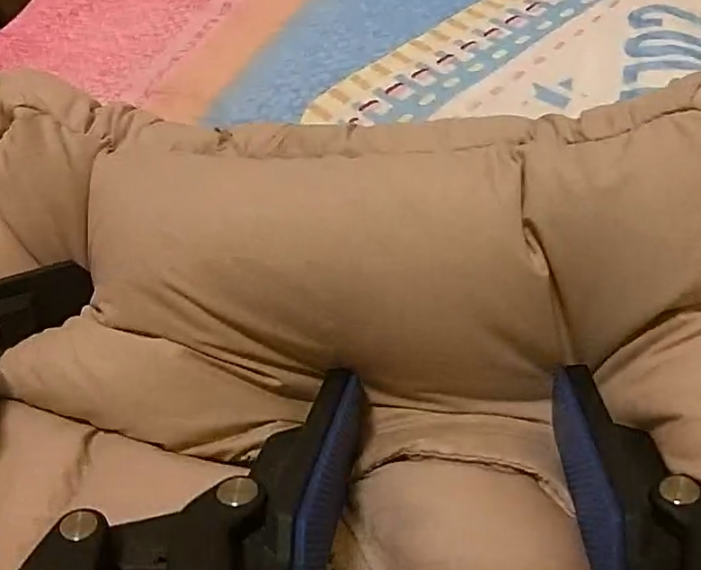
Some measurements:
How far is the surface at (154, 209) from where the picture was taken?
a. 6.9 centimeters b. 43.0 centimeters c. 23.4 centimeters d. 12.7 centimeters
d
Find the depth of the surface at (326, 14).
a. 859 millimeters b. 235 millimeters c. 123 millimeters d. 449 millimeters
b
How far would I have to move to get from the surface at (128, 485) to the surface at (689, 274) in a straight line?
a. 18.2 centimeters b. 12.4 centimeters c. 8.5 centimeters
b
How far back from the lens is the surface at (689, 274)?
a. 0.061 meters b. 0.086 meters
b
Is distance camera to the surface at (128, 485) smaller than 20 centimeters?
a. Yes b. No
a
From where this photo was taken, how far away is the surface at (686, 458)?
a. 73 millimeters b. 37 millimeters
a
